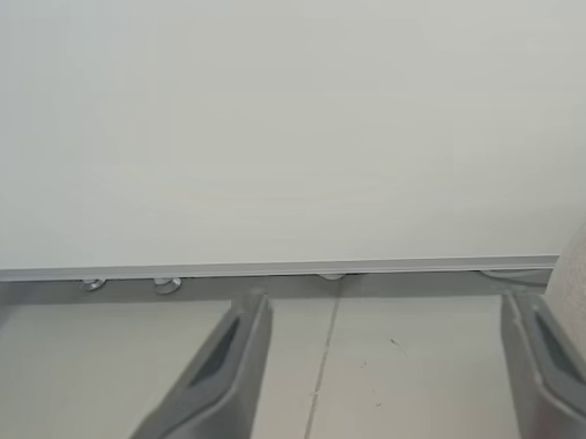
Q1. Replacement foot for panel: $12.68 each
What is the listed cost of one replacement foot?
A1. $12.68

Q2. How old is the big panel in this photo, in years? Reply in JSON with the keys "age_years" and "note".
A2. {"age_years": null, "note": "The photo can't show how old the panel is."}

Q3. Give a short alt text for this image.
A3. Gripper fingers facing a plain white panel

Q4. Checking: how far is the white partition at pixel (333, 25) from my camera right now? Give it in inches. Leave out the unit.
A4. 22.9

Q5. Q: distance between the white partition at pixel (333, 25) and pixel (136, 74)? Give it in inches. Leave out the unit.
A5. 8.5

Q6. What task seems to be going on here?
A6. No clear task is visible; the gripper is just facing a panel with nothing held between its fingers.

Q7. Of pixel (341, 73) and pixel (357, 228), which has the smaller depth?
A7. pixel (341, 73)

